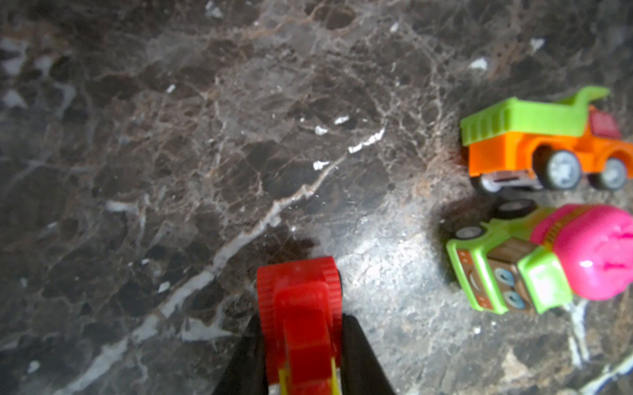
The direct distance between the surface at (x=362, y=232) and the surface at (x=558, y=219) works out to 7cm.
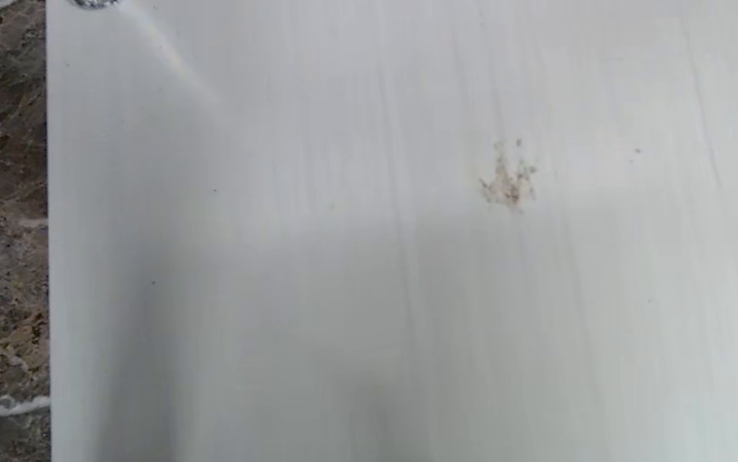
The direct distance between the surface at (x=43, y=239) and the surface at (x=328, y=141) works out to 16cm.
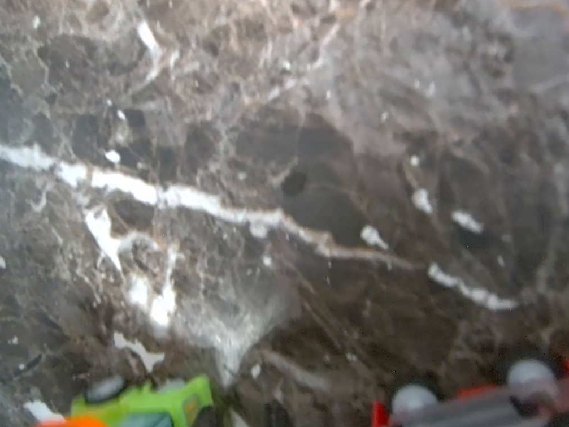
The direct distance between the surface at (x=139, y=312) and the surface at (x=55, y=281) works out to 3cm.
